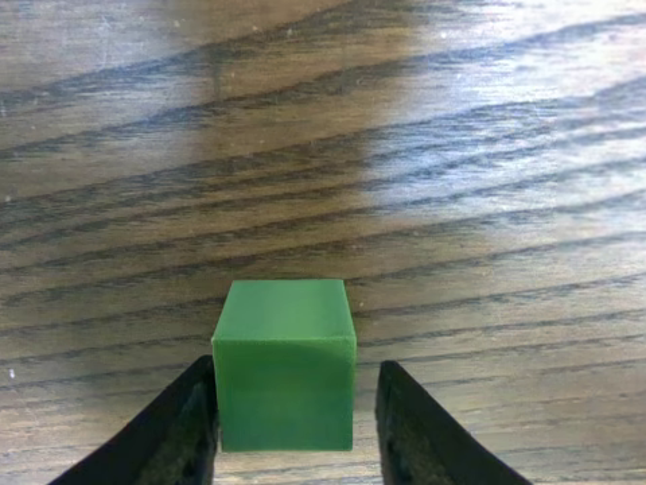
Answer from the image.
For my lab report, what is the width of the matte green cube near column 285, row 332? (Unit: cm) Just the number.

2.5

